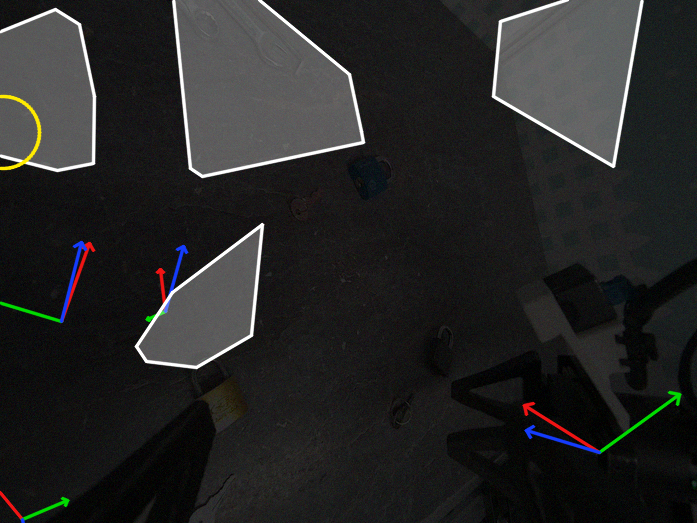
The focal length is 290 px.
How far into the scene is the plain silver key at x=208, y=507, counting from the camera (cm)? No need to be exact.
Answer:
18cm.
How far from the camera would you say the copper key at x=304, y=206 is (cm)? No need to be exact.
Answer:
26cm.
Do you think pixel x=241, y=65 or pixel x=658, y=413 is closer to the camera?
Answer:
Pixel x=658, y=413.
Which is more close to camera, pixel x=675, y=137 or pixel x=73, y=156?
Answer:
Pixel x=73, y=156.
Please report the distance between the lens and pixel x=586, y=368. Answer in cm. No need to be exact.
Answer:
18cm.
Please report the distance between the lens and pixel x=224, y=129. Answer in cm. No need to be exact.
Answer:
23cm.
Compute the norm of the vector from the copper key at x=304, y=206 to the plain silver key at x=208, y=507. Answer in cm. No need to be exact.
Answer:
21cm.
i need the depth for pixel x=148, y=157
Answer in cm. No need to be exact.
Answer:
20cm.
